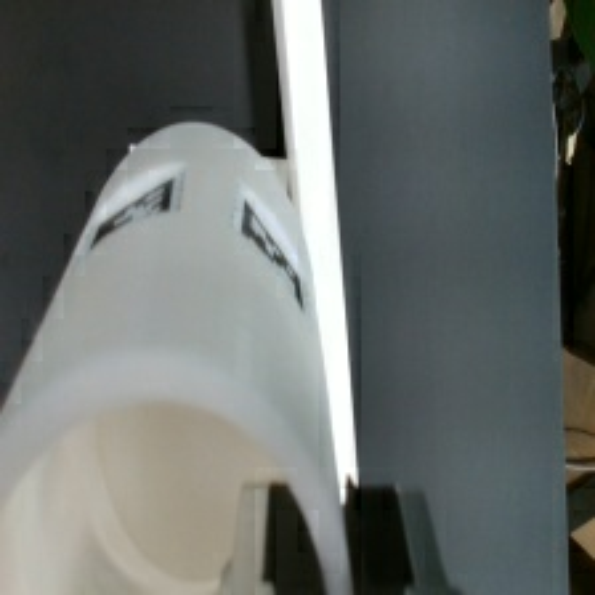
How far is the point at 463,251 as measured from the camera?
0.28 meters

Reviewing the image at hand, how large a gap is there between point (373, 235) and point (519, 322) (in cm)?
11.1

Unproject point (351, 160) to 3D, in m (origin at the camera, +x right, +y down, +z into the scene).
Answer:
(0.031, -0.046, 0.257)

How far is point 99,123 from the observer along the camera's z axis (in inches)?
8.96

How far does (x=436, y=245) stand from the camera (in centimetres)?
27.2

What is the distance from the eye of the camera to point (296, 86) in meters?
0.22

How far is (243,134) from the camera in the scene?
243 millimetres

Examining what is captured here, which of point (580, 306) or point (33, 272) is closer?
point (33, 272)

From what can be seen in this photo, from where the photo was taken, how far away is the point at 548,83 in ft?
0.91

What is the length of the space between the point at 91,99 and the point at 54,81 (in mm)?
19

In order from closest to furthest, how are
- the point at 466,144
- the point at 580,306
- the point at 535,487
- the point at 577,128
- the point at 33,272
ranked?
1. the point at 33,272
2. the point at 466,144
3. the point at 535,487
4. the point at 577,128
5. the point at 580,306

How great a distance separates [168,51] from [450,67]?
0.17 metres

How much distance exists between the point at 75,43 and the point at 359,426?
0.673 feet

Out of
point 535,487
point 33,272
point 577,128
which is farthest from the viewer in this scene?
point 577,128

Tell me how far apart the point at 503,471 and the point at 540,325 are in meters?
0.06

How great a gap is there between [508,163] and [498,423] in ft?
0.33

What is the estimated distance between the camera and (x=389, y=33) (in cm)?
25.5

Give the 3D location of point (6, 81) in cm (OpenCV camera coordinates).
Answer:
(-15.3, -6.2, 21.7)

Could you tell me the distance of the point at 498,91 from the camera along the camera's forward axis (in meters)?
0.27

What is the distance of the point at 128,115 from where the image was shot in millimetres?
230

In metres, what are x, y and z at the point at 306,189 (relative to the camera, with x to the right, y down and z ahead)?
(0.003, -0.031, 0.221)

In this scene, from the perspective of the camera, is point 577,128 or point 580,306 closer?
point 577,128
